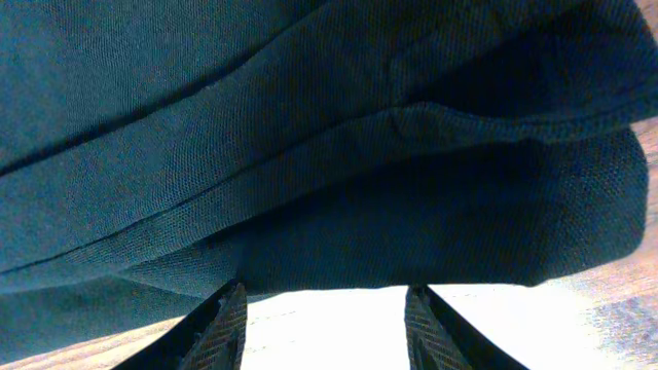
the hem seen at <411, 231> ↔ point <181, 290> distance (millimeters): 84
point <481, 226> → point <635, 280> length (millimeters): 57
direct distance point <361, 45>–point <210, 85> (millimeters): 46
sensor-to-hem seen at <411, 231> distance (millimeters): 89
camera-to-point <181, 290> distance (millimeters): 119
sensor-to-point <361, 45> distance (millimeters): 79
camera range gap point <635, 280> over point <220, 323> (millimeters): 25
point <210, 85> observed depth (millimeters): 97
